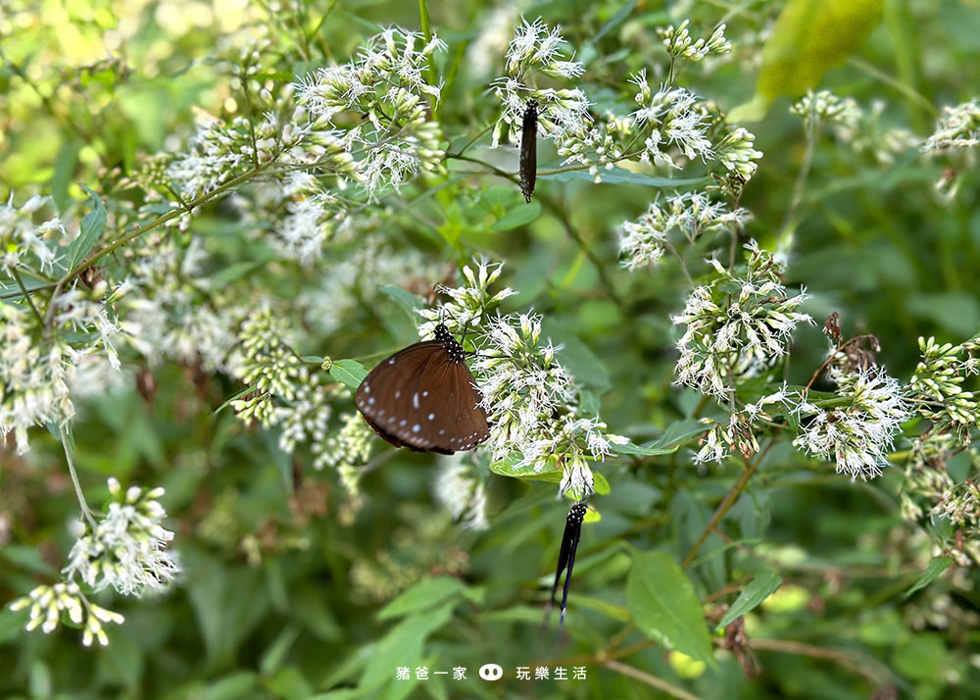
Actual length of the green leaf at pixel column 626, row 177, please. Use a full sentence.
The span of the green leaf at pixel column 626, row 177 along its longest direction is 2.4 inches.
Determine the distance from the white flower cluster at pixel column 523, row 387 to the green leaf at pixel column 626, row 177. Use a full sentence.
The actual distance between the white flower cluster at pixel column 523, row 387 and the green leaf at pixel column 626, row 177 is close to 3.2 inches.
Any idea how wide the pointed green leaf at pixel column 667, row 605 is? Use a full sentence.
The pointed green leaf at pixel column 667, row 605 is approximately 1.0 inches in width.
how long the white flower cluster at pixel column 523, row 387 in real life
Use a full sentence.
The physical length of the white flower cluster at pixel column 523, row 387 comes to roughly 3.4 inches.
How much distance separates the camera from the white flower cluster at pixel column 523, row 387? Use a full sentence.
The white flower cluster at pixel column 523, row 387 is at a depth of 14.8 inches.
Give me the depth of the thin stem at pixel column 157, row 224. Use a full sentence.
The thin stem at pixel column 157, row 224 lies at roughly 14.7 inches from the camera.
